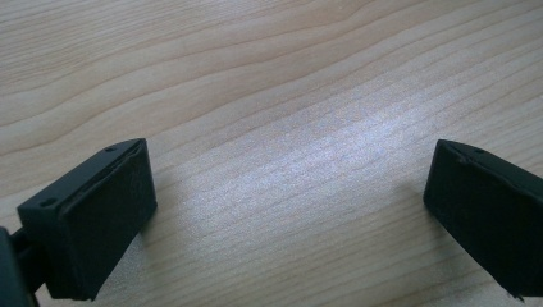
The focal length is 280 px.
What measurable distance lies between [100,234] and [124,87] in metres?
0.07

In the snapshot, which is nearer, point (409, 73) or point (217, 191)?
point (217, 191)

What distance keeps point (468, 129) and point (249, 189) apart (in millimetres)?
89

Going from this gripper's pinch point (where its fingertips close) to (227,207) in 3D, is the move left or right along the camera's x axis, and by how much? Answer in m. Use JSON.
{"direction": "left", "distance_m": 0.025}

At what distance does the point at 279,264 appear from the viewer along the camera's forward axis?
0.09m

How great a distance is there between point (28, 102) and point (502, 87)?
196 mm

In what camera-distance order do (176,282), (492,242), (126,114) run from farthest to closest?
(126,114)
(176,282)
(492,242)

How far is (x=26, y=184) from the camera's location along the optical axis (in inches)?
3.85

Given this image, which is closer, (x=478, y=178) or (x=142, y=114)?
(x=478, y=178)

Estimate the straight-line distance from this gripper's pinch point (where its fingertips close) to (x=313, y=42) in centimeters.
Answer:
5.4

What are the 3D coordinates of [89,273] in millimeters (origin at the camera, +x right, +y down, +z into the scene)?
(-39, 26, 59)

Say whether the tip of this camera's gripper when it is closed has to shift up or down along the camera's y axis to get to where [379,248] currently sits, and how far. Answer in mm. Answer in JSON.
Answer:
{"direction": "down", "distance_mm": 30}

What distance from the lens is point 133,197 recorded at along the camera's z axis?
0.07 m

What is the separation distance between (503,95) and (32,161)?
0.19 metres

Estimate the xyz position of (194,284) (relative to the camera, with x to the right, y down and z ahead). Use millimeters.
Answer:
(-24, 41, 87)

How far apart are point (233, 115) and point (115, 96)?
49 mm

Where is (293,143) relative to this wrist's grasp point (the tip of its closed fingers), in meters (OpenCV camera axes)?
(-0.001, -0.006, -0.006)

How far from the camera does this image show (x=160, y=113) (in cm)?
11.0

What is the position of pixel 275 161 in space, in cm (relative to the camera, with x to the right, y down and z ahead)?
(0.2, 0.3, 10.3)

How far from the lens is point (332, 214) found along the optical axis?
0.315 ft

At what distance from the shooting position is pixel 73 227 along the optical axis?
55 millimetres

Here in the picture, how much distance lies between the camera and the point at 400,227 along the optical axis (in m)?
0.10

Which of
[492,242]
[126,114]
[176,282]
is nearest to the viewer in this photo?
[492,242]

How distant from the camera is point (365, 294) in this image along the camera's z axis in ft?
0.28

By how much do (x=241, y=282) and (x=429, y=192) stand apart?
6.9cm

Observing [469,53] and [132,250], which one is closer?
[132,250]

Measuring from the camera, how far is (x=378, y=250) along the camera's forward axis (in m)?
0.09
